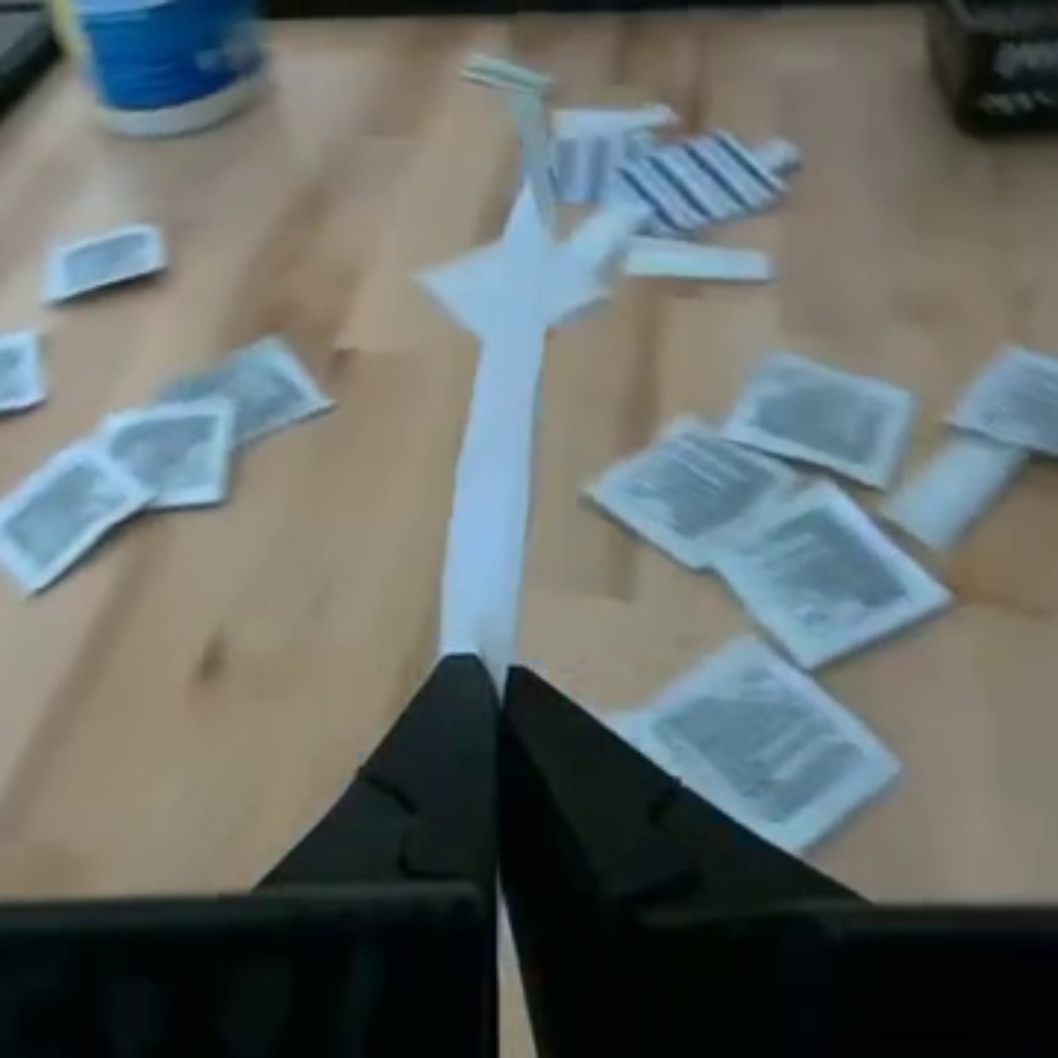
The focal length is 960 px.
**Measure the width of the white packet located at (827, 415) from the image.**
Around 0.056 metres.

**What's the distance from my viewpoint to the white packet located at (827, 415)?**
Around 0.331 metres.

